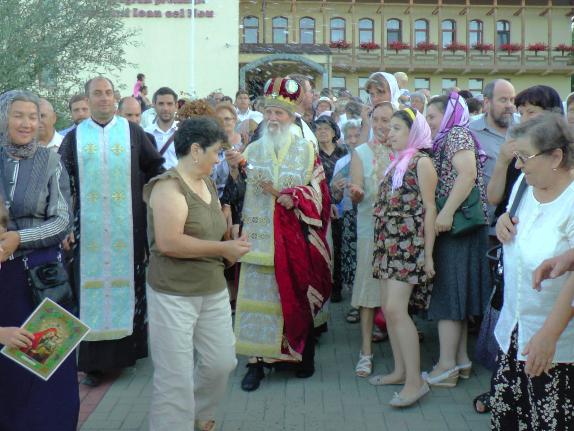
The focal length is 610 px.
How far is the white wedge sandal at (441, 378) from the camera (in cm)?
356.7
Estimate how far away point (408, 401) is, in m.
3.340
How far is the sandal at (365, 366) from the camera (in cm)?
379.4
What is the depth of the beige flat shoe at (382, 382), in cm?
360.1
